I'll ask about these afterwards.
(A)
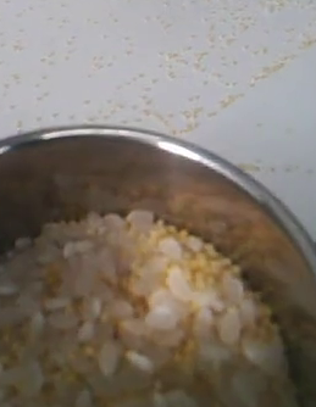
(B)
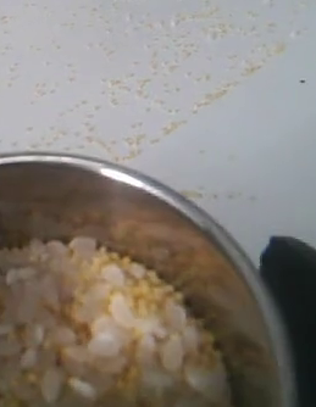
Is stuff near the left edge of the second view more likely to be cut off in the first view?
no
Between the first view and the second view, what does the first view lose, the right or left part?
right
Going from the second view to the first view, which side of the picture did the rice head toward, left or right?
right
